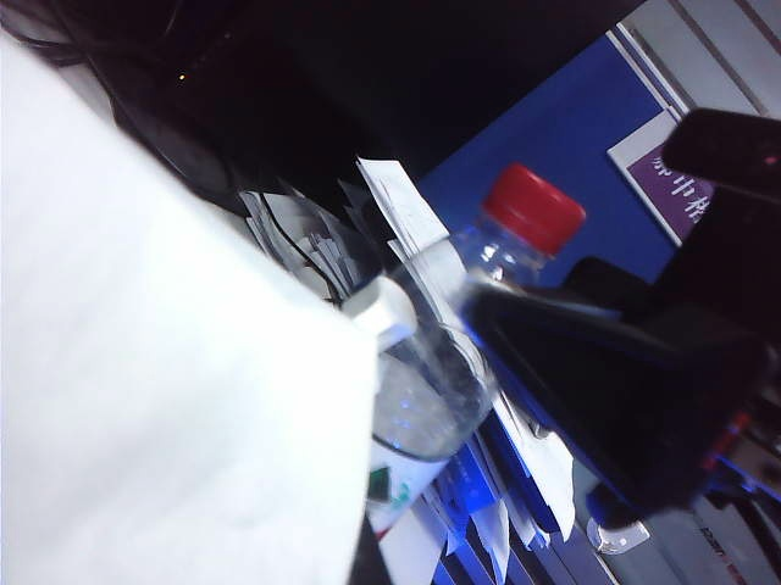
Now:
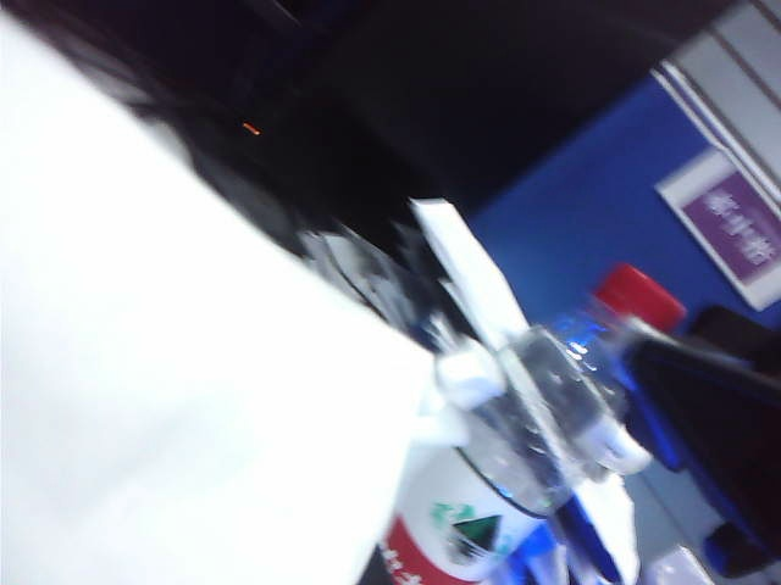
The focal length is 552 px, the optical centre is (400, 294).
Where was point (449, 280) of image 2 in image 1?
[393, 237]
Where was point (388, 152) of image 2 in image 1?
[330, 105]
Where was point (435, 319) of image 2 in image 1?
[377, 278]
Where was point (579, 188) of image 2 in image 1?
[528, 148]
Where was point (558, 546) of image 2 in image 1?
[498, 500]
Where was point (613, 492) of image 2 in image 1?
[554, 446]
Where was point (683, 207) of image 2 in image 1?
[630, 167]
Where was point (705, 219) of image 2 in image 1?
[650, 179]
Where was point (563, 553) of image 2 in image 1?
[503, 507]
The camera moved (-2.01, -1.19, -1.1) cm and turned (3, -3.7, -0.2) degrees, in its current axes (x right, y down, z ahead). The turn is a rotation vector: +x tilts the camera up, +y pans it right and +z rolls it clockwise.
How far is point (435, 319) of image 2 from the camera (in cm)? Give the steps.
Same point in image 1: (377, 278)
Lens distortion: small
With the camera's turn undone = (377, 278) rotated by (-3, 3.7, 0.2) degrees = (413, 307)
Shift in x = 413 - 435 = -22 px
Pixels from centre = 413 - 400 = 13 px
Depth = (focal length * move right - pixels from centre * move ahead) / shift = (552 * (-2.01) - 13 * (-1.1)) / (-22) = (-1109.52 - (-14.3)) / (-22) = -1095.22 / (-22) = 49.8 cm
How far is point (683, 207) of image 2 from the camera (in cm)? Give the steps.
Same point in image 1: (630, 167)
Lens distortion: small
With the camera's turn undone = (630, 167) rotated by (-3, 3.7, 0.2) degrees = (671, 195)
Shift in x = 671 - 683 = -12 px
Pixels from centre = 671 - 400 = 271 px
Depth = (focal length * move right - pixels from centre * move ahead) / shift = (552 * (-2.01) - 271 * (-1.1)) / (-12) = (-1109.52 - (-298.1)) / (-12) = -811.42 / (-12) = 67.6 cm
